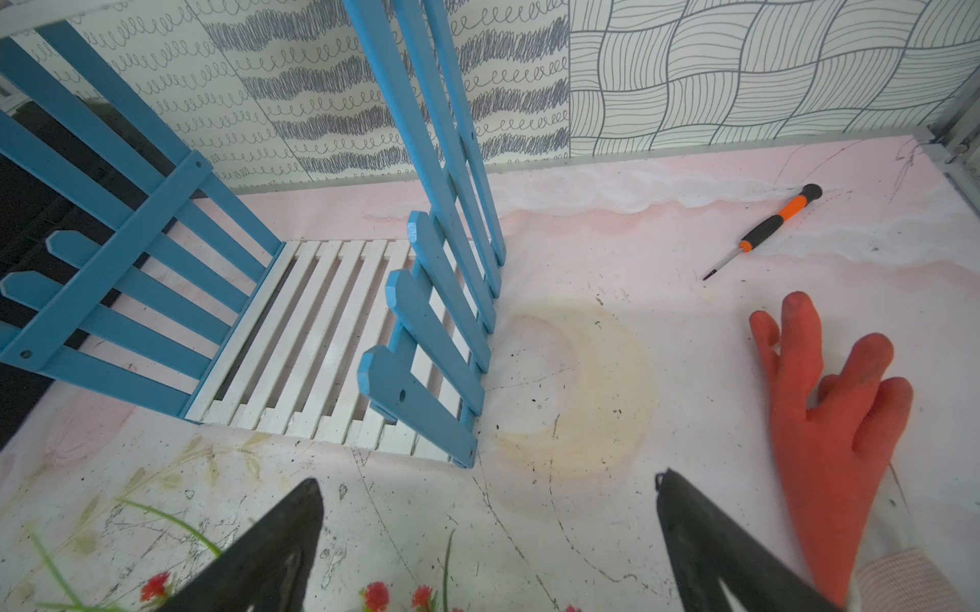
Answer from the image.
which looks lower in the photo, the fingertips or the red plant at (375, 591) the red plant at (375, 591)
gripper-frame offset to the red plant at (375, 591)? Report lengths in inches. left 3.1 inches / down 7.5 inches / forward 2.6 inches
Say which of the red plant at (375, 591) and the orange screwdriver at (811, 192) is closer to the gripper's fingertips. the red plant
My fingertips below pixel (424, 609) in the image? no
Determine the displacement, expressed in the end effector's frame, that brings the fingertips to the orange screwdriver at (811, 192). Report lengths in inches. right 11.9 inches / up 1.1 inches / forward 10.5 inches
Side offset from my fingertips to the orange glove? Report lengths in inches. right 8.3 inches
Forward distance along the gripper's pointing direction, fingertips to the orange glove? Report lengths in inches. 3.5 inches
